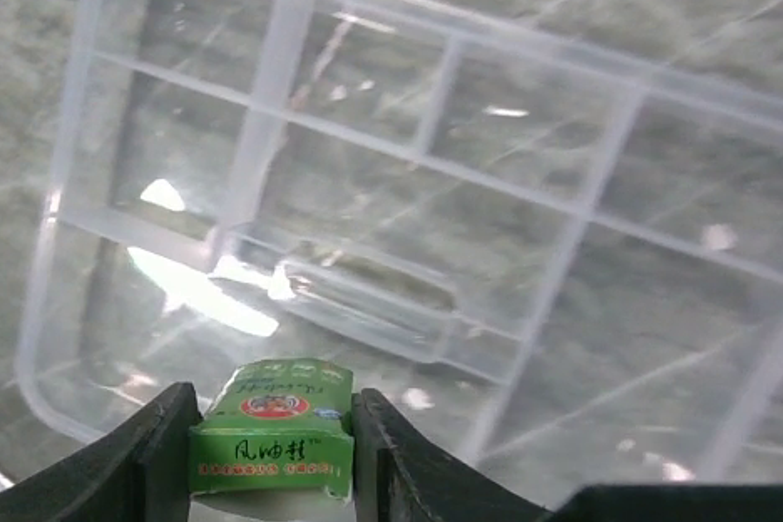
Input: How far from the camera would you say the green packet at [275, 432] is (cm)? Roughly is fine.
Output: about 12 cm
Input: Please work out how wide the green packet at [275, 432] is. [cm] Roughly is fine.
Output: about 3 cm
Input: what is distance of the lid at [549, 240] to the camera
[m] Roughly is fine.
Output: about 0.19 m
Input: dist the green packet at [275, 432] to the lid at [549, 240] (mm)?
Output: about 108 mm
